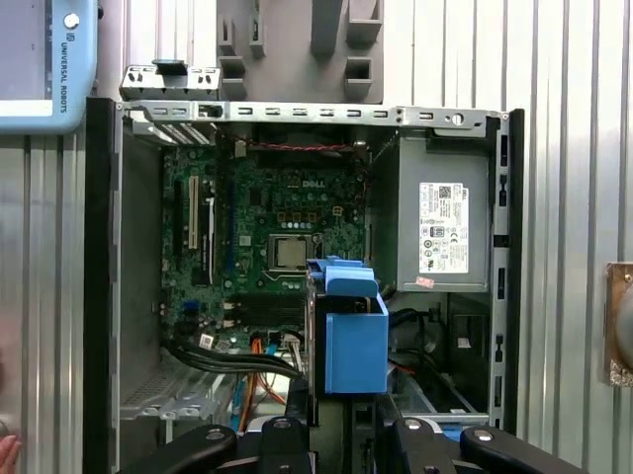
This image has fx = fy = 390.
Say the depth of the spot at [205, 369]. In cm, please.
About 40.0 cm.
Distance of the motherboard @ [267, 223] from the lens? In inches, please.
About 18.6 in.
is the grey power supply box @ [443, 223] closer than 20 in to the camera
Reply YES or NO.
YES.
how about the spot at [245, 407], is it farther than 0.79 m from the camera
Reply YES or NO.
NO.
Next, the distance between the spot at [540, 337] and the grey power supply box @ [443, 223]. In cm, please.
About 28.1 cm.
